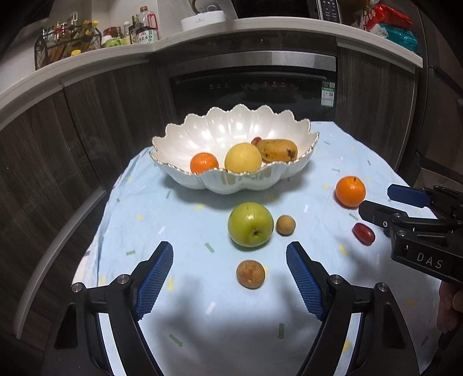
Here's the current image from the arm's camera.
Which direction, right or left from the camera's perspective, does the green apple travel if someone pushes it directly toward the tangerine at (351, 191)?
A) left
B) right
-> B) right
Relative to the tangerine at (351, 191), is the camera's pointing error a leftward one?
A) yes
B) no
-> A) yes
